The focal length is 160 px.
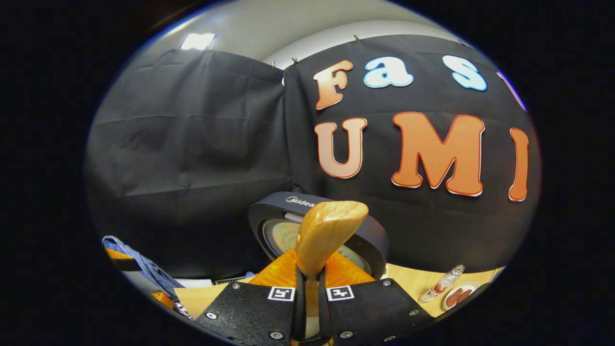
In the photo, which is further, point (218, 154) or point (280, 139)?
point (280, 139)

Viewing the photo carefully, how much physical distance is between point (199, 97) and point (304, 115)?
64.4 cm

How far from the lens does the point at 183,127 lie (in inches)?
20.54

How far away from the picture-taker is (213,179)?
672 mm

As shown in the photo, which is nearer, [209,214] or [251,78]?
[209,214]

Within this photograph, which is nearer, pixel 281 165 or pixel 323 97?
pixel 323 97

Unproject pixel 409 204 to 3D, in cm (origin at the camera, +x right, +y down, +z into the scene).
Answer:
(38.2, 12.7, 49.3)

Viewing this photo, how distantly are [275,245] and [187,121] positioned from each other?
0.744m

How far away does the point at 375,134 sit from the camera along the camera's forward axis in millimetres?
577

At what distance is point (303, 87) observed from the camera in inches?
33.86

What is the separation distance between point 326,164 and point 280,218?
2.147ft

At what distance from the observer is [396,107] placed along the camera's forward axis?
489 millimetres

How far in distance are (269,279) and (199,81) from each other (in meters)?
0.986

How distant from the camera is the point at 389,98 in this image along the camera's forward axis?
50.2 centimetres

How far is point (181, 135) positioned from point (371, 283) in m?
0.842

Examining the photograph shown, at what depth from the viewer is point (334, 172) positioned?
2.535 ft

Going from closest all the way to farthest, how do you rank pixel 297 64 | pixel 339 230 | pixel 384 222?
pixel 339 230
pixel 384 222
pixel 297 64

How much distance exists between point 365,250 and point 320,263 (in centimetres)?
5.6

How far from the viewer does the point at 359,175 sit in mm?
653

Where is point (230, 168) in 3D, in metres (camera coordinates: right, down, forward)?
(-0.414, -0.040, 0.742)

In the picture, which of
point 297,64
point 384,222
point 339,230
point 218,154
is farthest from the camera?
point 297,64

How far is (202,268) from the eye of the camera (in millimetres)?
558

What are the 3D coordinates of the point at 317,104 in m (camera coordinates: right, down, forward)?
(0.047, -0.456, 0.786)
